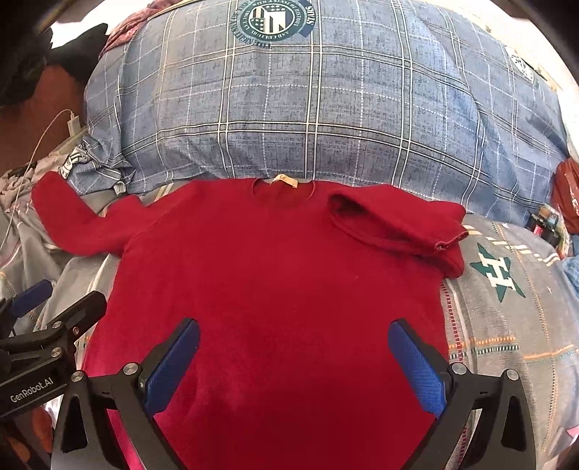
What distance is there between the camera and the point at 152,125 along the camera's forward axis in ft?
1.08

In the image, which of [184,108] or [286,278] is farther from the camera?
[184,108]

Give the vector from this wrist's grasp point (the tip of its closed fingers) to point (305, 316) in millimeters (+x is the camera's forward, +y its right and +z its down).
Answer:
(54, 12, 14)

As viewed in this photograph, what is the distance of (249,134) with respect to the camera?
33.0 centimetres

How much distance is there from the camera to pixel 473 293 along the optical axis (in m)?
0.18

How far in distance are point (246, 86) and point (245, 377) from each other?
0.41 m

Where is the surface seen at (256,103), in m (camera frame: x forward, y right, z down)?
(0.305, -0.056, -0.254)

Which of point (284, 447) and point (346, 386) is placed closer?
point (284, 447)

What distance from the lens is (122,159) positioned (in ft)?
1.16

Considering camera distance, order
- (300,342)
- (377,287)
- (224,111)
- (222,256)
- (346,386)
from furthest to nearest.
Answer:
(224,111) → (222,256) → (377,287) → (300,342) → (346,386)

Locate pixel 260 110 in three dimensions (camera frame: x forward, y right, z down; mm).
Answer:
(310, -49, -241)

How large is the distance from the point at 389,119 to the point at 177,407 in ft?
1.48

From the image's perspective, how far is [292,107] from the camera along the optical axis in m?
0.30

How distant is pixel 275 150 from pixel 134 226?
0.25 m

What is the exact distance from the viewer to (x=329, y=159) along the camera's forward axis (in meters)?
0.34

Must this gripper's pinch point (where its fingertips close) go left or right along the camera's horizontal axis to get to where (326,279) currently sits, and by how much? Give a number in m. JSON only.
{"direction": "right", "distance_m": 0.033}

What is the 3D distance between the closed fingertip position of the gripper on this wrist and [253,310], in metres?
0.07

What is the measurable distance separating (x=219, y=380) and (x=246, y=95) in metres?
0.40

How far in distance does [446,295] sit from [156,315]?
293 mm

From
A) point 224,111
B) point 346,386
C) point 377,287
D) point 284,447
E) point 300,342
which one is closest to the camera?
point 284,447

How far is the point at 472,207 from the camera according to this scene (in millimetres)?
325

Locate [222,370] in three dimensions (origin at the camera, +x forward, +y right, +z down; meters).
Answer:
(0.152, -0.053, 0.088)

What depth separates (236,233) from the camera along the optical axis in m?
0.26

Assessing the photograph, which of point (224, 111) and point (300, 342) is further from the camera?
point (224, 111)

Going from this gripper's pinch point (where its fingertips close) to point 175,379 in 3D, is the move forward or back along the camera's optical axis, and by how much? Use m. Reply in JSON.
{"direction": "back", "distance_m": 0.052}

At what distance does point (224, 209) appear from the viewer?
289 millimetres

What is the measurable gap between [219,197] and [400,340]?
297 mm
